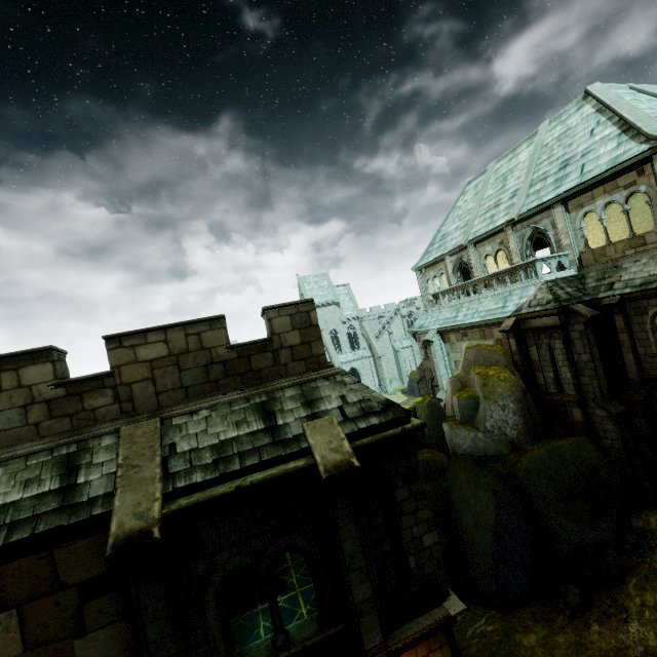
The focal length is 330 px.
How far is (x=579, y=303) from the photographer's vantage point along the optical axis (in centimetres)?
1519

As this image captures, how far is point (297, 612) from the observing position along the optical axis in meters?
8.62

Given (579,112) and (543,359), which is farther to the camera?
(579,112)

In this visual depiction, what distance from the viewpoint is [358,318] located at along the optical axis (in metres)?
54.5

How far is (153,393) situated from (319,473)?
4.27 m

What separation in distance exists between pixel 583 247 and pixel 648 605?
1446 centimetres

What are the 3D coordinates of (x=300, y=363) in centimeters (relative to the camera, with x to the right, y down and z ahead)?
(-74, 93, 866)

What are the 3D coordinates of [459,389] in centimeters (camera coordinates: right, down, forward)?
(707, 330, 1775)

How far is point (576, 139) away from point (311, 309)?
19038mm

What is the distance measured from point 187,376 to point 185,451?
1741 millimetres

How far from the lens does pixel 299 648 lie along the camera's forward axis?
21.3ft

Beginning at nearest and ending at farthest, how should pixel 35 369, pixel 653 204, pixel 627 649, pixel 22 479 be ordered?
pixel 22 479 < pixel 35 369 < pixel 627 649 < pixel 653 204

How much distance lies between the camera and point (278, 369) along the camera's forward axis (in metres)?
8.49

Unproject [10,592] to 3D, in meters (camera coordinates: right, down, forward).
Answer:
(-5.38, 4.48, 5.57)

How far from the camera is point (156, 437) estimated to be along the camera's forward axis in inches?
279

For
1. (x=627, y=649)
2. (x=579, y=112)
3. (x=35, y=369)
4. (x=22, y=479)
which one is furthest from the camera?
(x=579, y=112)

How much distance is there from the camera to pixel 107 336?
24.6 ft

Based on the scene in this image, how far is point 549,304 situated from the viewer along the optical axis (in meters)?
15.1

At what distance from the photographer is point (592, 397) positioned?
14.8 metres

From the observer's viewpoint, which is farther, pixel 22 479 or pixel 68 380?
pixel 68 380

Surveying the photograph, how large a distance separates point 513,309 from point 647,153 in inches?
311

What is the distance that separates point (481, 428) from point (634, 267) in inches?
380

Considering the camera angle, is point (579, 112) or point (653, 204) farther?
point (579, 112)
